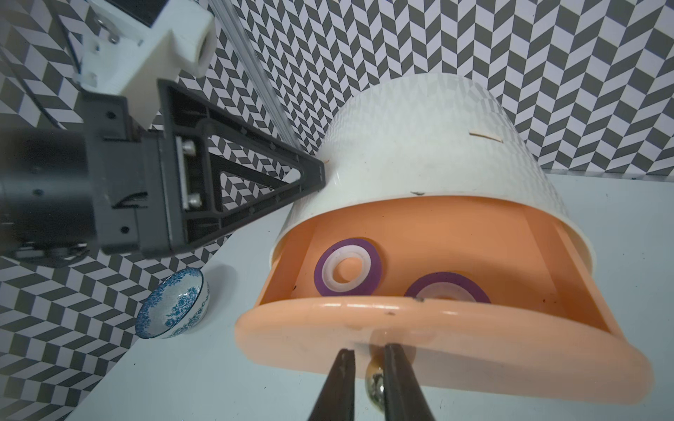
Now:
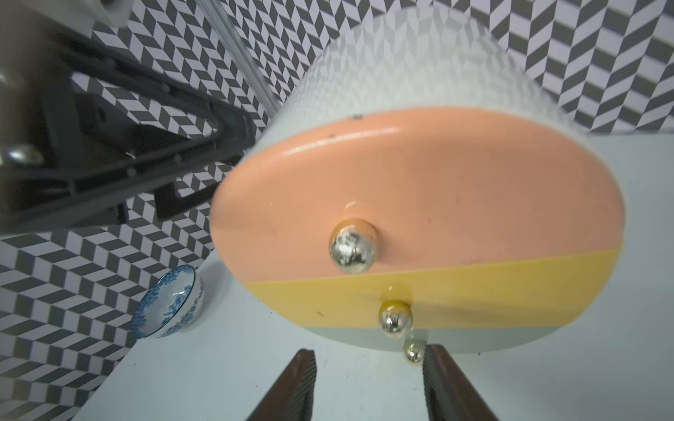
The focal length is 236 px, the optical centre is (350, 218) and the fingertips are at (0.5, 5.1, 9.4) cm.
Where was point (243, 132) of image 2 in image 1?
[318, 178]
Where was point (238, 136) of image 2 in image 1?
[315, 181]
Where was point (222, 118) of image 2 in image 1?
[306, 167]
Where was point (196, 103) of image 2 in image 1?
[287, 155]
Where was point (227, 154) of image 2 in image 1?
[306, 194]
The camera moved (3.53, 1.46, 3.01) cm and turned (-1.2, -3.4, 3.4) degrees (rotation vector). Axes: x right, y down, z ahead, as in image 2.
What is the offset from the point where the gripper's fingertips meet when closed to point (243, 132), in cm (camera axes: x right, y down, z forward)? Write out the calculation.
Same point in image 1: (318, 178)
Lens distortion: small
Without the rotation = (318, 178) rotated by (1.2, 3.4, -3.4) degrees = (330, 175)
Parallax in x = 330 - 243 = 87 px
Pixels from centre = 330 - 350 = -20 px
Depth = (focal length * move right - pixels from centre * move ahead) / parallax = (236 * 3.53 - (-20) * 3.01) / 87 = (833.08 - (-60.2)) / 87 = 893.28 / 87 = 10.3 cm
Right of the camera: about -4.7 cm
Down from the camera: about -3.5 cm
From the fingertips = (right, down, depth) - fingertips = (-4.7, -3.5, 10.3) - (0.5, 5.1, 9.4) = (-5.2, -8.6, 0.9) cm
Between the fingers? no
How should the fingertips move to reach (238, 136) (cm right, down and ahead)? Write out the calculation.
Same point in image 1: (315, 181)
Lens distortion: small
Without the rotation = (315, 181) rotated by (1.2, 3.4, -3.4) degrees = (327, 178)
Parallax in x = 327 - 238 = 89 px
Pixels from centre = 327 - 350 = -23 px
Depth = (focal length * move right - pixels from centre * move ahead) / parallax = (236 * 3.53 - (-23) * 3.01) / 89 = (833.08 - (-69.23)) / 89 = 902.31 / 89 = 10.1 cm
Right of the camera: about -4.8 cm
Down from the camera: about -3.3 cm
From the fingertips = (right, down, depth) - fingertips = (-4.8, -3.3, 10.1) - (0.5, 5.1, 9.4) = (-5.3, -8.4, 0.7) cm
Between the fingers? no
